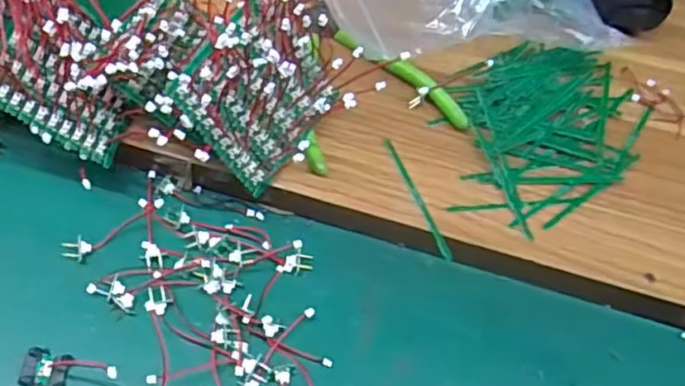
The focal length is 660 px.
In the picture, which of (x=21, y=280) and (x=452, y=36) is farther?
(x=452, y=36)

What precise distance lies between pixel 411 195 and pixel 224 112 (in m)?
0.122

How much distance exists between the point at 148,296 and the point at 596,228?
26.5 centimetres

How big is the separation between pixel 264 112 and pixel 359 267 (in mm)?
108

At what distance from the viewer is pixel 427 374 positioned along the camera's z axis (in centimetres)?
37.0

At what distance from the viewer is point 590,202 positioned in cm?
41.6

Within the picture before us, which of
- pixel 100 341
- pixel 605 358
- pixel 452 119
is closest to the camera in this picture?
pixel 100 341

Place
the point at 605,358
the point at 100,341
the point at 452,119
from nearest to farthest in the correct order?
the point at 100,341, the point at 605,358, the point at 452,119

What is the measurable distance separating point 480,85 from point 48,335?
30.9cm

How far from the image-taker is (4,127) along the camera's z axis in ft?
1.332

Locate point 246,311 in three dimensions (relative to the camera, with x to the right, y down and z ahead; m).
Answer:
(-0.055, 0.066, 0.363)

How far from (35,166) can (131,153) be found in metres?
0.060

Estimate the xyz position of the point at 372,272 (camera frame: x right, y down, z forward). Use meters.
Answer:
(0.017, 0.048, 0.395)

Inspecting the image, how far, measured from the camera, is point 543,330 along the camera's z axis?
1.298ft

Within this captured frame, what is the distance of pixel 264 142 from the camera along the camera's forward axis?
14.71 inches

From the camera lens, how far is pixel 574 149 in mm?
434

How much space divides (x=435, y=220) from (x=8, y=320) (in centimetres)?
24.9

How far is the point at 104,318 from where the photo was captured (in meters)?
0.354

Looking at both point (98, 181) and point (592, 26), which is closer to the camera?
point (98, 181)

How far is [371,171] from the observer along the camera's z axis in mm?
407

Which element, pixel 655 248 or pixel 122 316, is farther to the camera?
pixel 655 248

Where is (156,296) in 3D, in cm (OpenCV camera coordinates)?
(-10.6, 5.9, 36.3)

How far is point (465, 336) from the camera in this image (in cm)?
38.5
